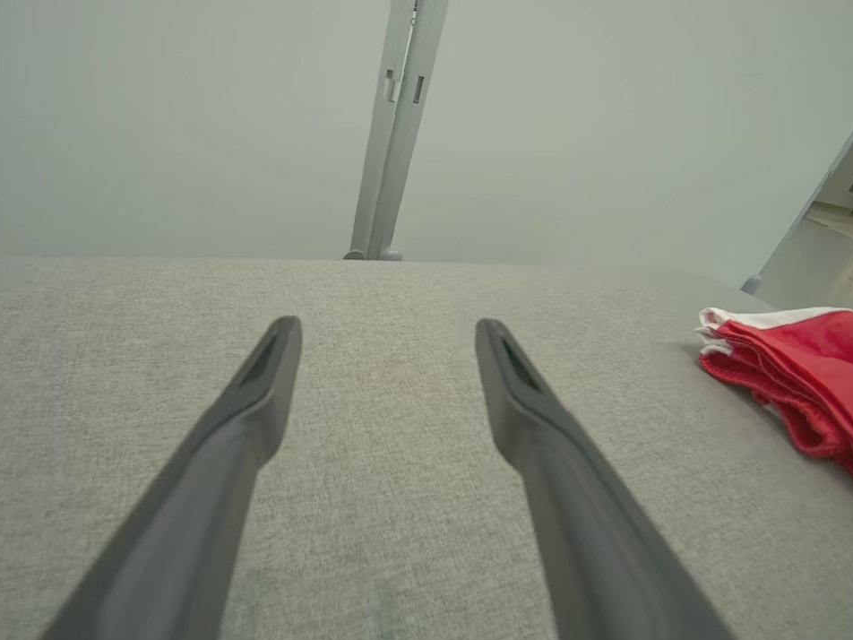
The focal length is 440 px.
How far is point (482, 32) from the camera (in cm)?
59.6
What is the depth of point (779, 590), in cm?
18.0
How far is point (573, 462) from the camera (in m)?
0.070
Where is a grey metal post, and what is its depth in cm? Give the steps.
Position in the image: (400, 138)
Edge pixels: (370, 124), (418, 133)
Size in the image = sqrt((418 - 370)**2 + (133 - 124)**2) = 49 px
True size ~ 7.4 cm
Distance = focal length * true size / size in the image = 440 * 7.4 / 49 = 66.4 cm
